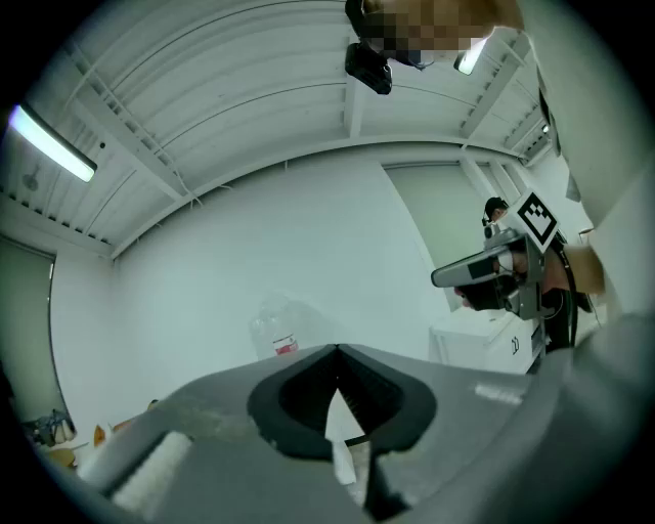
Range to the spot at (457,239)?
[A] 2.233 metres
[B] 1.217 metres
B
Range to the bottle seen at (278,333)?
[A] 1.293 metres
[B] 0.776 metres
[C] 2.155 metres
B
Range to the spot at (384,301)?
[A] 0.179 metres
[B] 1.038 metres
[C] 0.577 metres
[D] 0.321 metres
B
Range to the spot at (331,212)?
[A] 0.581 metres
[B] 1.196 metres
B
